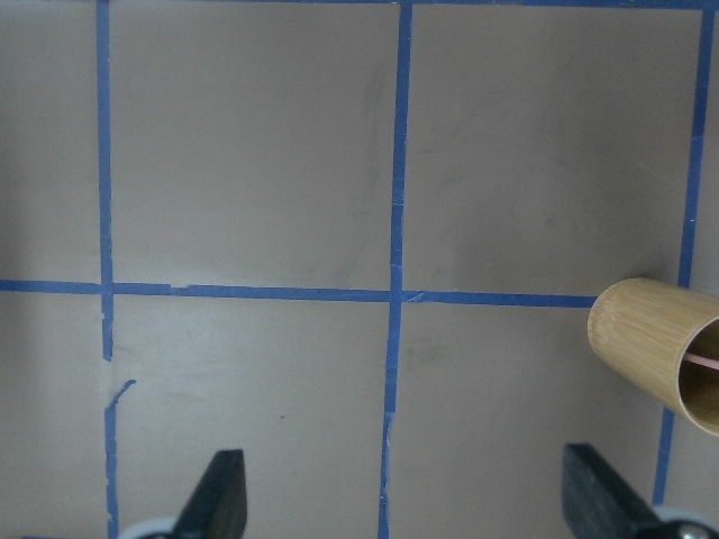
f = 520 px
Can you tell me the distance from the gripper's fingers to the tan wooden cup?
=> 26.5 cm
